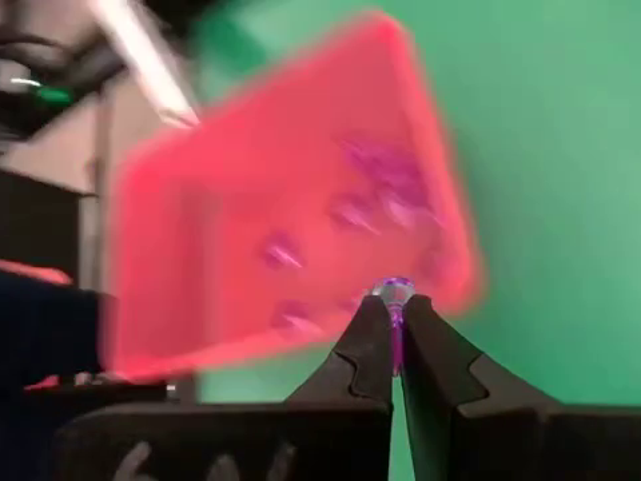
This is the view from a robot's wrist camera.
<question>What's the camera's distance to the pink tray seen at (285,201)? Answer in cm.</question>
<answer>28.4 cm.</answer>
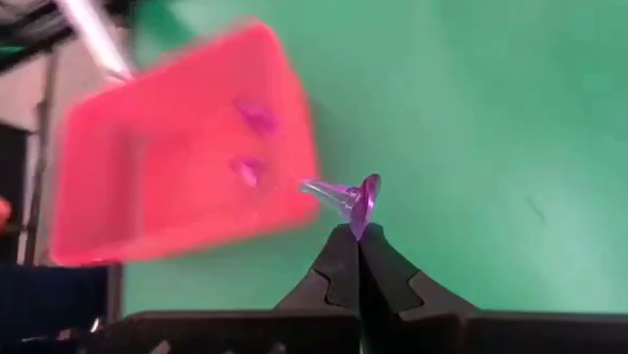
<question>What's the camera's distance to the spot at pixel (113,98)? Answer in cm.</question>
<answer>26.3 cm.</answer>
